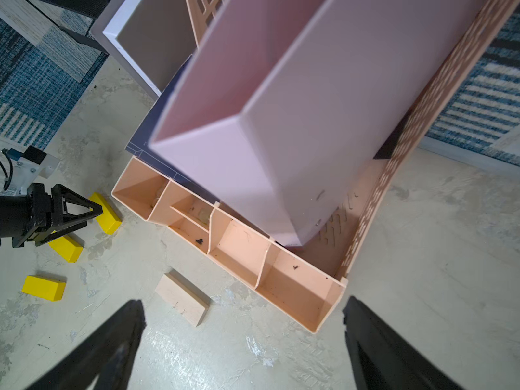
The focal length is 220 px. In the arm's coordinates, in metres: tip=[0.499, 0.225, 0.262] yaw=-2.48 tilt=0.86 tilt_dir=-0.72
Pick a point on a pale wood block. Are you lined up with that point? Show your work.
Pale wood block: at (191, 306)
Where the gripper would land, going straight down: (279, 297)
Gap right in the picture ≈ -0.132 m
Gap up in the picture ≈ -0.014 m
Picture right, in the arm's axes = (cos(yaw), sin(yaw)) = (cos(-2.48), sin(-2.48)) = (-0.789, -0.614)
Picture up, in the arm's axes = (-sin(yaw), cos(yaw)) = (0.614, -0.789)
Move = gap right × picture right + gap up × picture up = -0.132 × (-0.789, -0.614) + (-0.014) × (0.614, -0.789) = (0.096, 0.092) m
New position = tip + move = (0.499, 0.225) + (0.096, 0.092) = (0.595, 0.317) m
Length of the move = √(0.096² + 0.092²) = 0.133 m
Lined up (within 0.02 m)? 0.133 ≥ 0.02, so no
